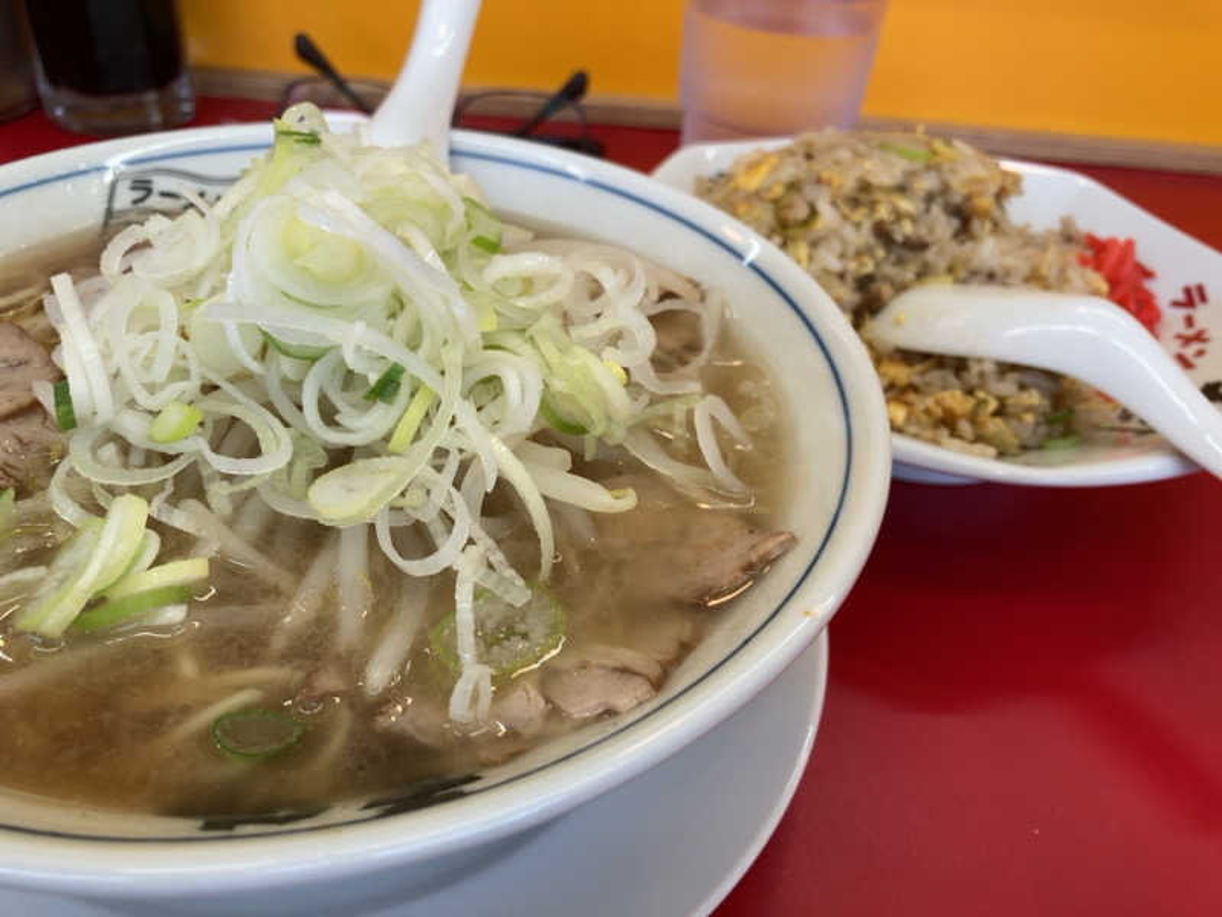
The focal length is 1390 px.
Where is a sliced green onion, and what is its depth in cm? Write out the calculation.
Location: (87, 566)
Opposite edges: (31, 630), (144, 500)
Apparent span = sqrt((144 - 31)**2 + (630 - 500)**2) = 172 px
Actual span ~ 3.4 cm
Depth = focal length * actual span / apparent span = 1390 * 3.4 / 172 = 27.5 cm
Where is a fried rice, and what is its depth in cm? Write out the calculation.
Location: (914, 242)
Opposite edges: (795, 141), (1076, 431)
Apparent span = sqrt((1076 - 795)**2 + (431 - 141)**2) = 404 px
Actual span ~ 12.7 cm
Depth = focal length * actual span / apparent span = 1390 * 12.7 / 404 = 43.7 cm
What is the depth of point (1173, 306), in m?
0.478
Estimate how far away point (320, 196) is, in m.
0.288
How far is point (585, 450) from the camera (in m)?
0.311
